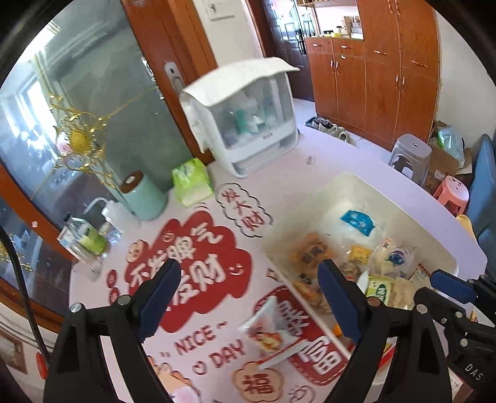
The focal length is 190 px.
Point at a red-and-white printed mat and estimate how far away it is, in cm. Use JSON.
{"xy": [198, 272], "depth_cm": 39.3}
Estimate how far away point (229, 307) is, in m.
0.33
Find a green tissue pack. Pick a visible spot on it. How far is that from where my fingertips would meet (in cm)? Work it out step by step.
Where the fingertips would meet: pixel (246, 260), depth ≈ 13.1 cm
Green tissue pack: pixel (191, 181), depth ≈ 49.8 cm
Forward = object depth - fingertip depth = 49.8 - 13.1 = 36.7 cm
Right of the fingertips ≈ -15.1 cm
Down from the fingertips ≈ -11.4 cm
Total distance = √(forward² + right² + down²) = √(36.7² + (-15.1)² + (-11.4)²) = 41.3 cm
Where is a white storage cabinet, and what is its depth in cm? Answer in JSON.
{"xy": [248, 124], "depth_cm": 45.7}
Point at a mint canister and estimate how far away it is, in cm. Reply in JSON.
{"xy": [145, 198], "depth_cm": 49.3}
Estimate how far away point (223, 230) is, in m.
0.45
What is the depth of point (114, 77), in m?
0.34
